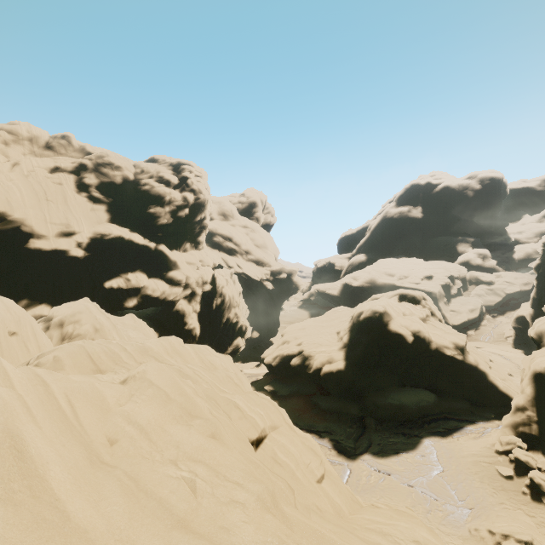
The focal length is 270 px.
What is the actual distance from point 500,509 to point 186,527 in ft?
72.3

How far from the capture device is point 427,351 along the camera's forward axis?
95.3 feet

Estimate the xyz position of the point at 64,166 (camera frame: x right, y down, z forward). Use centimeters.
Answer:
(-2966, -1510, 3881)

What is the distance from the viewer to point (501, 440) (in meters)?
20.8

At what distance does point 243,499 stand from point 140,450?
2404 millimetres

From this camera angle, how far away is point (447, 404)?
27922 mm

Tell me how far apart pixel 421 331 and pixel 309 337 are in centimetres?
1397

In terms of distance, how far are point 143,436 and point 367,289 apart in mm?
69430

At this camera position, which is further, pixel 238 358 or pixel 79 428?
pixel 238 358

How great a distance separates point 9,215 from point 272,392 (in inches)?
1391

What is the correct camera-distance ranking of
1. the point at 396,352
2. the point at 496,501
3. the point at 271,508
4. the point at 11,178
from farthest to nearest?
the point at 11,178 > the point at 396,352 > the point at 496,501 > the point at 271,508

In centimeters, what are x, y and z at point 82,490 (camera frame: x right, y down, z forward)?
(-268, 307, 384)

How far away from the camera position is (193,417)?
6793 mm

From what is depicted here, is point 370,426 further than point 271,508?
Yes

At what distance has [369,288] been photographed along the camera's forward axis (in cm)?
6900

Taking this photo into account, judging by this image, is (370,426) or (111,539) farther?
(370,426)

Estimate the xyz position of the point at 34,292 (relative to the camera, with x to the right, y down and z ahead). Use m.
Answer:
(-26.29, 2.21, 30.09)

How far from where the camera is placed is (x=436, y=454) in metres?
22.1

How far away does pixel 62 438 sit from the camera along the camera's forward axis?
4.82 meters

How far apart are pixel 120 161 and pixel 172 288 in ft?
76.4

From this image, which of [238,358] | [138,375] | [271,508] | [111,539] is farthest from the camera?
[238,358]

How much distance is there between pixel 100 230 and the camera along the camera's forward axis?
117 feet

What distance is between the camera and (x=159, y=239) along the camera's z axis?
133 ft
